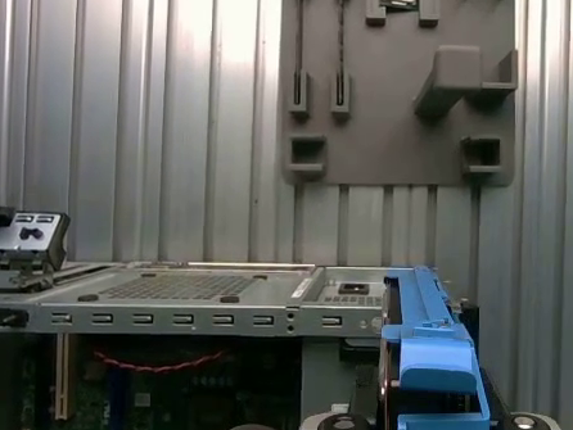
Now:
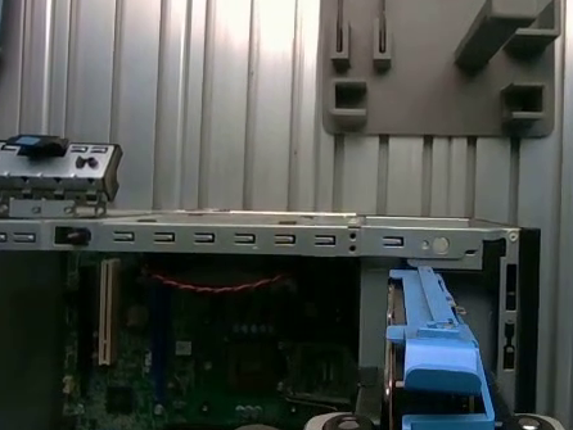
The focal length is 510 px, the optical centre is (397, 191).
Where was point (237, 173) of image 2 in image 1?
[197, 223]
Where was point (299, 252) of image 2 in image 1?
[238, 332]
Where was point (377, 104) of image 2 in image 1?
[336, 155]
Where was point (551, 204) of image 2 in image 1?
[512, 252]
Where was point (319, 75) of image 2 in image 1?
[279, 125]
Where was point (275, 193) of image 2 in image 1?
[236, 241]
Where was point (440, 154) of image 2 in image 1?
[400, 202]
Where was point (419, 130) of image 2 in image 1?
[379, 180]
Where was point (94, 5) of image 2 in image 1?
[53, 54]
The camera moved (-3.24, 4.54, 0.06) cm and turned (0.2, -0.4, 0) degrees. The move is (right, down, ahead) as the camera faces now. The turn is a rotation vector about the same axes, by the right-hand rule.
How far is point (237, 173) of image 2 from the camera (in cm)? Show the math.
Match in image 1: (197, 223)
Lens distortion: small
Corrected for the turn = (197, 223) rotated by (-0.2, 0.4, 0) degrees = (201, 225)
Parallax in y = 225 - 173 = 52 px
Pixels from centre = 225 - 191 = 34 px
Depth = (focal length · move down - pixels from centre · move ahead) / parallax = (510 · 4.54 - 34 · 0.06) / 52 = (2315.4 - 2.04) / 52 = 2313.36 / 52 = 44.5 cm
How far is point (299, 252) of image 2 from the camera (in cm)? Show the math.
Match in image 1: (238, 332)
Lens distortion: small
Corrected for the turn = (238, 332) rotated by (-0.2, 0.4, 0) degrees = (242, 334)
Parallax in y = 334 - 252 = 82 px
Pixels from centre = 334 - 191 = 143 px
Depth = (focal length · move down - pixels from centre · move ahead) / parallax = (510 · 4.54 - 143 · 0.06) / 82 = (2315.4 - 8.58) / 82 = 2306.82 / 82 = 28.1 cm
